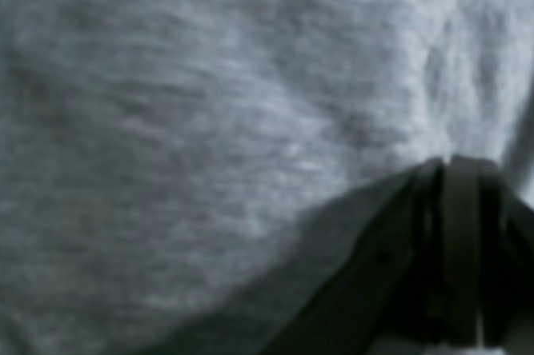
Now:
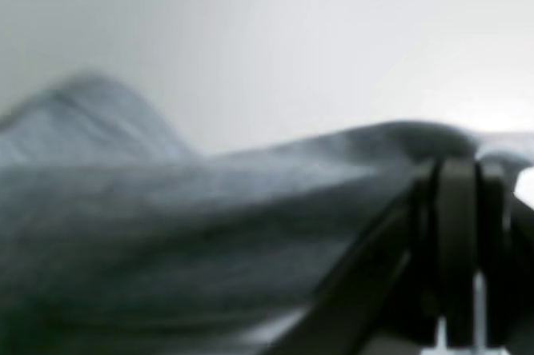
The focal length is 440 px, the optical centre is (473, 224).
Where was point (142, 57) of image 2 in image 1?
out of view
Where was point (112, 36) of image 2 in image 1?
out of view
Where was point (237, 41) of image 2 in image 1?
out of view
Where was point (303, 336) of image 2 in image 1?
on the gripper
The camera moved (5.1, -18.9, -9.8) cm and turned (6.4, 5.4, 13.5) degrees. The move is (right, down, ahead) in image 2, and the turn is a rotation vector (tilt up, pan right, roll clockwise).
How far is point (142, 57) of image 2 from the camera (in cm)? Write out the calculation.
Same point in image 1: out of view, so can't triangulate
Depth by eye ≈ 17.0 cm
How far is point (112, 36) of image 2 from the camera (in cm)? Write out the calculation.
Same point in image 1: out of view, so can't triangulate
Depth by eye ≈ 16.5 cm
